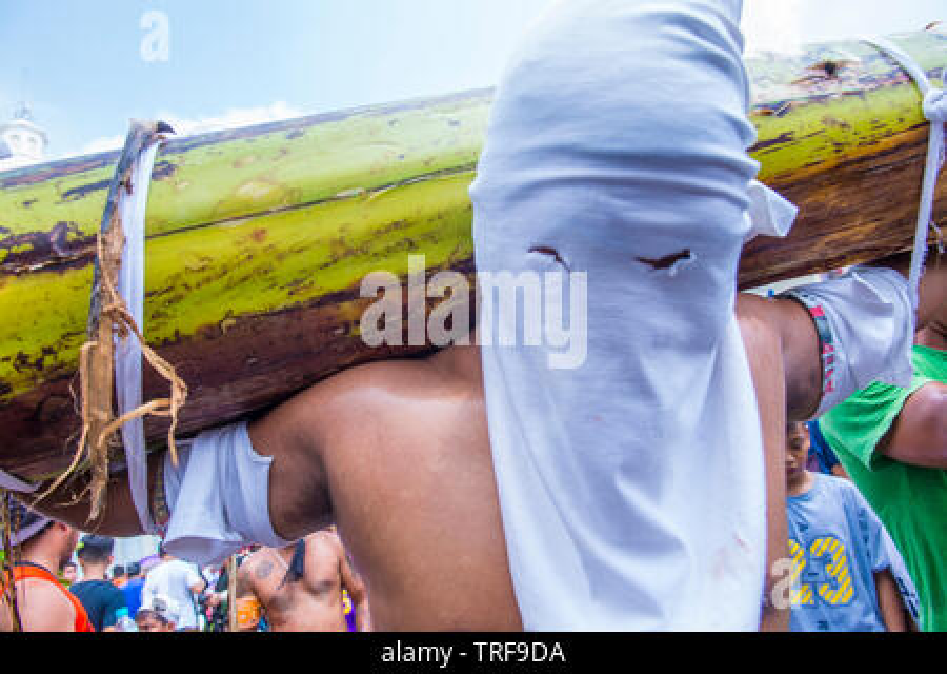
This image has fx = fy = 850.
**Question:** What's the depth to the person in blue shirt seen at [838, 552]?
**Answer:** 237 cm.

